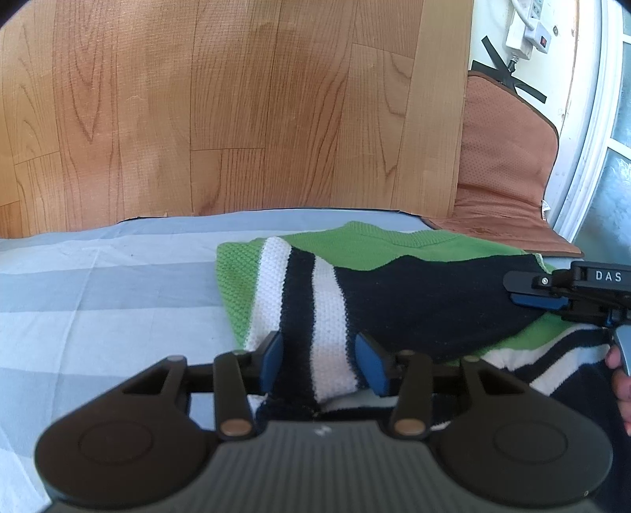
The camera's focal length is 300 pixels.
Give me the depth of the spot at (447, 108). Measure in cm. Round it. 33 centimeters
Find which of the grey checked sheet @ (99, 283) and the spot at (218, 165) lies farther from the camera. the spot at (218, 165)
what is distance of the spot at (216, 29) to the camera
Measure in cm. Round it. 21 centimeters
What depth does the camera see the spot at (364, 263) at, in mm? 241 millimeters
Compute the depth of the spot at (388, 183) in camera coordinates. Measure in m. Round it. 0.38 meters
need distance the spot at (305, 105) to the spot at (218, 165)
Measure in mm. 118 millimeters
